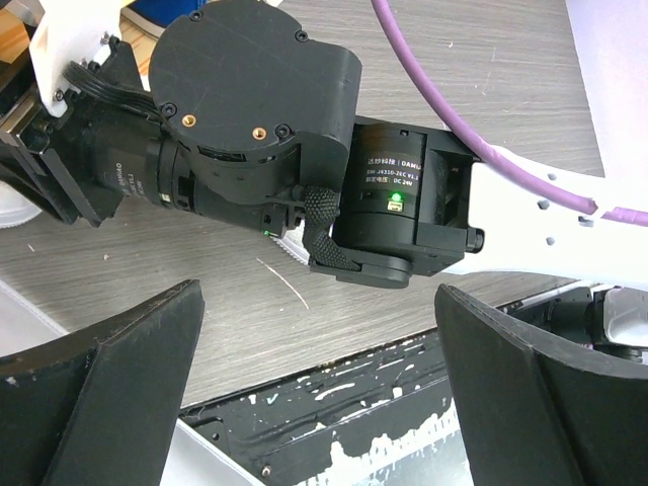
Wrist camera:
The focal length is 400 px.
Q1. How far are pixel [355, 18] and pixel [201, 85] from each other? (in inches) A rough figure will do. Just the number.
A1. 19

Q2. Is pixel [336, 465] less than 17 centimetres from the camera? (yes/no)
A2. no

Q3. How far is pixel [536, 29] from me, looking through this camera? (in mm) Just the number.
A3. 697

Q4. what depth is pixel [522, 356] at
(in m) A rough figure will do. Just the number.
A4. 0.09

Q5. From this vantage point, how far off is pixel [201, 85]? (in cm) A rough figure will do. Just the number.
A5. 12

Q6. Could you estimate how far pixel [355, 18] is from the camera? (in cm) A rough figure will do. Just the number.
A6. 52

